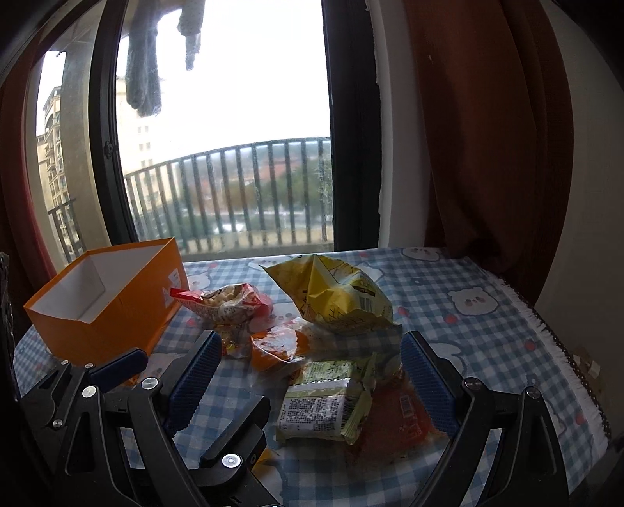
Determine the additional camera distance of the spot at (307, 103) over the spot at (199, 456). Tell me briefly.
Close to 37.2 centimetres.
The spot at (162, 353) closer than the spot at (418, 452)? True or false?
false
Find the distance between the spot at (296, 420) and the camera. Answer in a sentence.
I'd estimate 17.9 centimetres.
